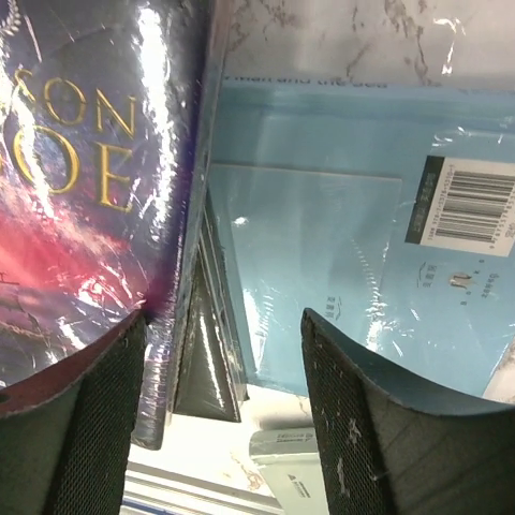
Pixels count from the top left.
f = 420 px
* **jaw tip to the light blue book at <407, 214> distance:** 0.072m
